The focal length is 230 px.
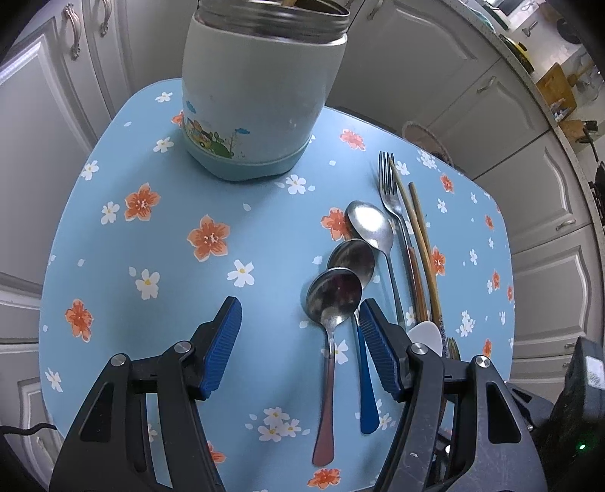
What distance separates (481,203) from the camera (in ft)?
0.930

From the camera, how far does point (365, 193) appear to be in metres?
0.204

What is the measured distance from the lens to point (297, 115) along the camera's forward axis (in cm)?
12.2

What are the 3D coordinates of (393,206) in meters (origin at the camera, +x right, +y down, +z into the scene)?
(0.088, -0.039, 0.205)

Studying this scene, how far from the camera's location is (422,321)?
178 mm

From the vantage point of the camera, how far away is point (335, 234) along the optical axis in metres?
0.183

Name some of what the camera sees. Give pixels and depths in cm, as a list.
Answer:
- pale jar (261, 94): 9.8 cm
- copper-handled spoon (333, 295): 14.9 cm

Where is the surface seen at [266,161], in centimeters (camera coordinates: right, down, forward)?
(-2.3, -5.9, 15.2)

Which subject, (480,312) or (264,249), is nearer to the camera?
(264,249)

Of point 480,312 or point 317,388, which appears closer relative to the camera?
point 317,388

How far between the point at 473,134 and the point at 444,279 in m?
0.919

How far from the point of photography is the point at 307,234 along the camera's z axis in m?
0.175

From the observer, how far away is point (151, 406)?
10.7cm

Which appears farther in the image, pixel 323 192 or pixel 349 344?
pixel 323 192

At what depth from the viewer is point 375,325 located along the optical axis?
95 mm

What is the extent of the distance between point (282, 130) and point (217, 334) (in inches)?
4.61

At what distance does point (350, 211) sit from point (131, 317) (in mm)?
185

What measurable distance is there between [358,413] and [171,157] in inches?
10.01
